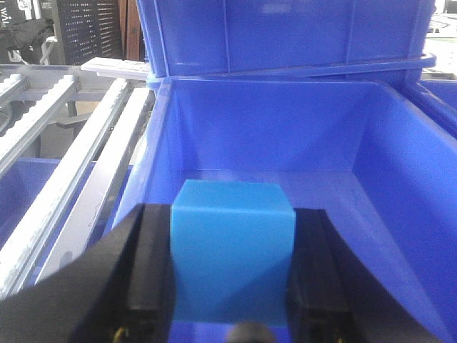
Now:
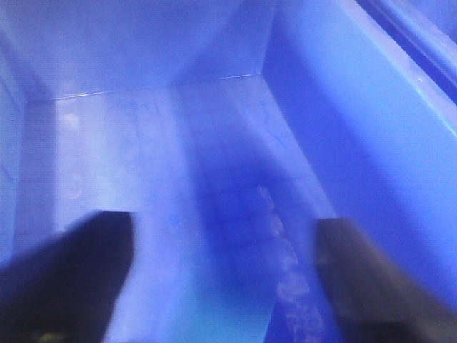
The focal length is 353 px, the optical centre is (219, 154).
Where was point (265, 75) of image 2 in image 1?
[355, 171]
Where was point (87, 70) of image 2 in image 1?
[227, 152]
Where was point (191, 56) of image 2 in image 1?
[299, 150]
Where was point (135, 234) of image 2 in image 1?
hidden
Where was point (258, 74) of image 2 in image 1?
[350, 170]
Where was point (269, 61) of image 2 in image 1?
[359, 160]
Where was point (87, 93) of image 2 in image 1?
[222, 169]
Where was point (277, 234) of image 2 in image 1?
hidden
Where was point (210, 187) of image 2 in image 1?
hidden
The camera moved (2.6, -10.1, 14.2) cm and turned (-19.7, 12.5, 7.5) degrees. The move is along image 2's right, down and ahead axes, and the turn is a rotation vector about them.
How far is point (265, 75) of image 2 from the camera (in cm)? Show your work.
Match in image 1: (355, 171)
Lens distortion: small
Corrected for the turn = (355, 171) rotated by (19.7, -12.5, -7.5) degrees = (269, 36)
Disparity in y = 36 - 75 = -39 px
Pixels from centre = 36 - 154 = -118 px
Depth = (focal length * move down - pixels from centre * move ahead) / disparity = (353 * (-10.1) - (-118) * 14.2) / (-39) = (-3565.3 - (-1675.6)) / (-39) = -1889.7 / (-39) = 48.5 cm
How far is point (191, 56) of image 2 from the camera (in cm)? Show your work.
Match in image 1: (299, 150)
Lens distortion: small
Corrected for the turn = (299, 150) rotated by (19.7, -12.5, -7.5) degrees = (213, 19)
Disparity in y = 19 - 56 = -37 px
Pixels from centre = 19 - 154 = -135 px
Depth = (focal length * move down - pixels from centre * move ahead) / disparity = (353 * (-10.1) - (-135) * 14.2) / (-37) = (-3565.3 - (-1917)) / (-37) = -1648.3 / (-37) = 44.5 cm
